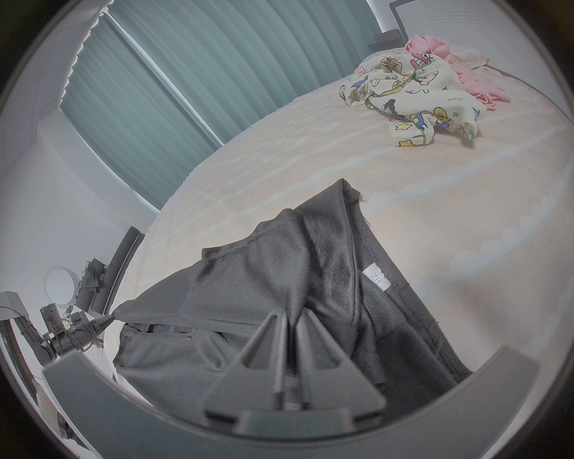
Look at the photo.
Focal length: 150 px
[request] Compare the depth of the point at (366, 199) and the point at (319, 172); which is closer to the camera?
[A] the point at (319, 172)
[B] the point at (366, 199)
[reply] B
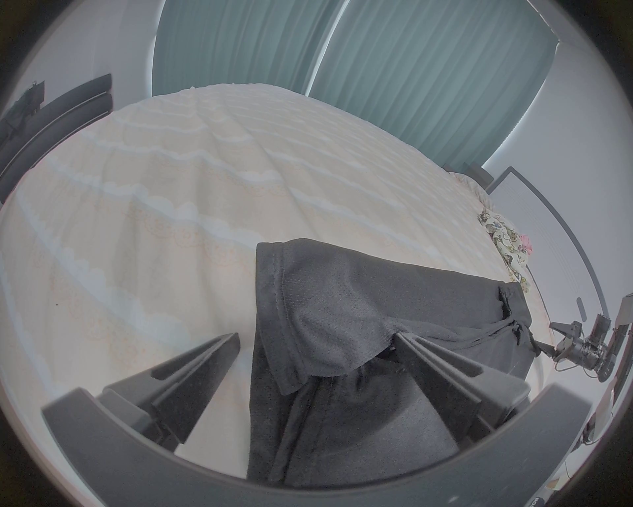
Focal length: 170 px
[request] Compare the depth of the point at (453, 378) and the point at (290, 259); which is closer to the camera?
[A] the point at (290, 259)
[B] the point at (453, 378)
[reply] B
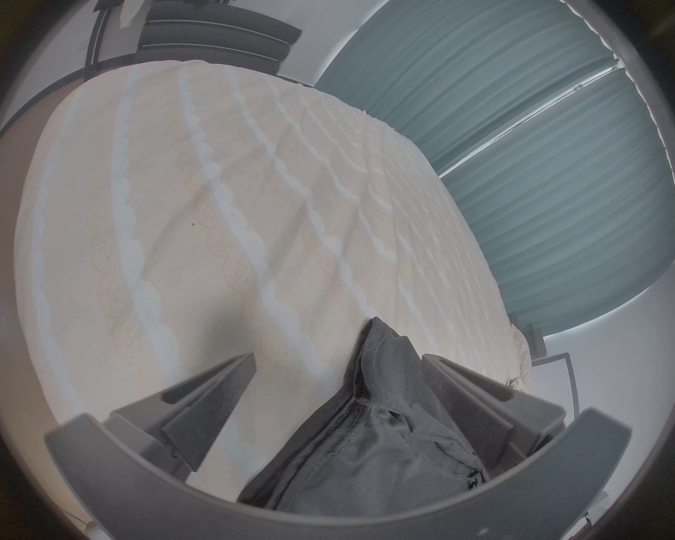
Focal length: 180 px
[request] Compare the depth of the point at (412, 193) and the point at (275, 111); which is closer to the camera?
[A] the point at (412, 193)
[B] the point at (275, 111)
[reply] B
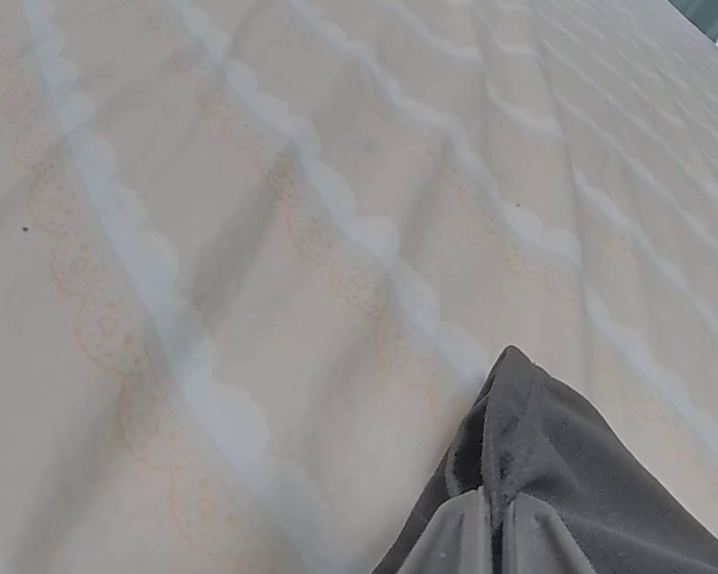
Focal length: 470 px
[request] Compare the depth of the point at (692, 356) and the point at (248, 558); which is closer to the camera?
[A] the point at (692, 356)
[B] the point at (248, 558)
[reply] B
